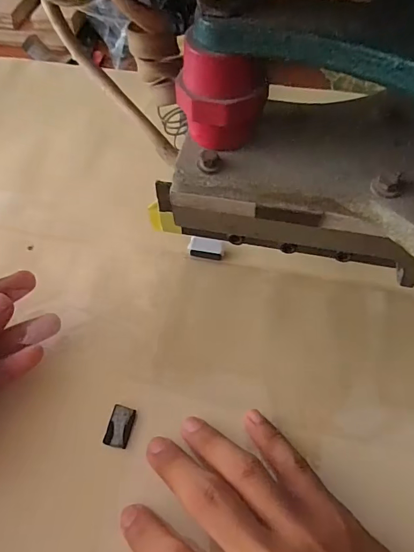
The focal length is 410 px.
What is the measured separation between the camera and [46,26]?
0.455 meters

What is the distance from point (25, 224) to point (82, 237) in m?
0.047

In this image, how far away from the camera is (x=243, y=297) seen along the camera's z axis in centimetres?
28.3

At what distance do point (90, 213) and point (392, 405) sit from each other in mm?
262

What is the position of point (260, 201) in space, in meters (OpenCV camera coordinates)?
(0.024, -0.034, 0.188)

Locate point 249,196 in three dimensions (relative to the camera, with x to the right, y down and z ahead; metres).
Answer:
(0.019, -0.036, 0.189)

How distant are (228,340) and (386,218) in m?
0.130

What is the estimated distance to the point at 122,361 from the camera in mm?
260

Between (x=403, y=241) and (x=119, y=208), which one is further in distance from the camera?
(x=119, y=208)

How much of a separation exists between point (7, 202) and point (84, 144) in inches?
3.48

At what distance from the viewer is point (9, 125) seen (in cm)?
39.6

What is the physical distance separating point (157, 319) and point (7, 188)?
188mm

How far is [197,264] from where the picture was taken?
0.987ft

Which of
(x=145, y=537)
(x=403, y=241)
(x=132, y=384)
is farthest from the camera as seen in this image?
(x=132, y=384)

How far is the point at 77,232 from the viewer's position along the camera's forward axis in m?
0.331

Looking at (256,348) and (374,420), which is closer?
(374,420)

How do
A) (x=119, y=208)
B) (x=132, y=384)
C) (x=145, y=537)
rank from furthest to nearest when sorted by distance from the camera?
(x=119, y=208)
(x=132, y=384)
(x=145, y=537)

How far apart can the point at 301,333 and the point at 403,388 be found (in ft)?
0.221

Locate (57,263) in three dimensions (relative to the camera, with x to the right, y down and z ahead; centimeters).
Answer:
(-11.0, -0.9, 30.4)

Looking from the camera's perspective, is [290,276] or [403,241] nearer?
[403,241]

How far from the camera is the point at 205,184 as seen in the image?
0.189m

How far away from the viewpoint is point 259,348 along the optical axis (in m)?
0.263

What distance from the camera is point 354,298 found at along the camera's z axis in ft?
0.913
